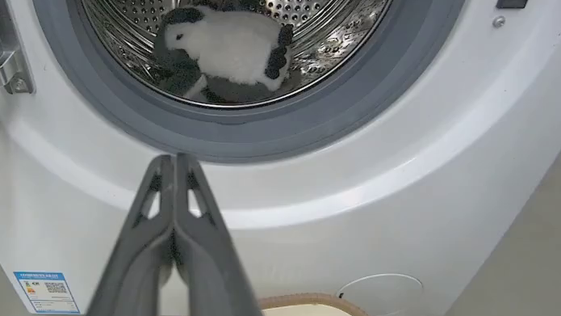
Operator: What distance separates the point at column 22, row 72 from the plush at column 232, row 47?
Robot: 33.3 centimetres
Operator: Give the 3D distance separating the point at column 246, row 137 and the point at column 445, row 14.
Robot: 20.1 centimetres
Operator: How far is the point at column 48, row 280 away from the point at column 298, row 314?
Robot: 34.1 centimetres
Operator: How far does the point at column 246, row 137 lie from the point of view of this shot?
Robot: 42.3 centimetres
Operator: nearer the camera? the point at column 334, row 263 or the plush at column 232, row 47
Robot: the point at column 334, row 263
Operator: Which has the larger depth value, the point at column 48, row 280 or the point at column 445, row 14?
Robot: the point at column 48, row 280
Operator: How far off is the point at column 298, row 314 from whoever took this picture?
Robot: 50.2 centimetres
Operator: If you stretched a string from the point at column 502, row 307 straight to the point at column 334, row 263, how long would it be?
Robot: 35.5 centimetres
